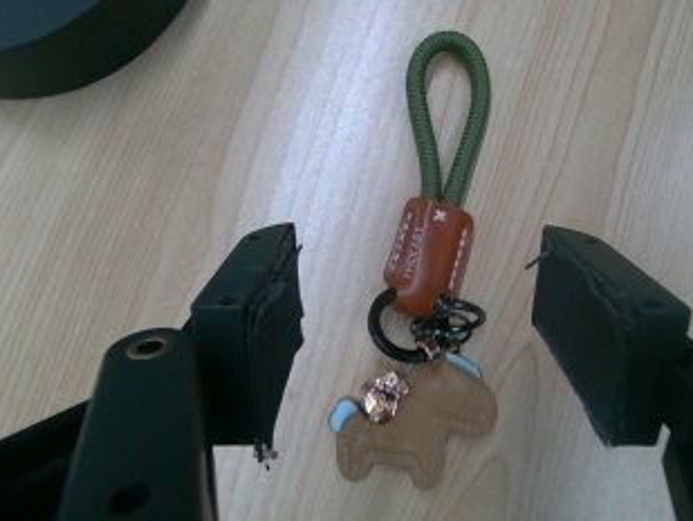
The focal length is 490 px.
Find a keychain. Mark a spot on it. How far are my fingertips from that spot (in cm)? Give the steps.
Where the fingertips would meet: at (409, 248), depth ≈ 10.8 cm
Keychain: at (429, 398), depth ≈ 16.7 cm
Forward = object depth − fingertip depth = 16.7 − 10.8 = 5.9 cm
Right of the fingertips ≈ 0.9 cm
Down from the fingertips ≈ 4.9 cm
Total distance = √(forward² + right² + down²) = √(5.9² + 0.9² + 4.9²) = 7.7 cm
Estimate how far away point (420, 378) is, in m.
0.168
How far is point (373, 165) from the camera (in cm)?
18.2
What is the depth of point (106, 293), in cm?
18.0
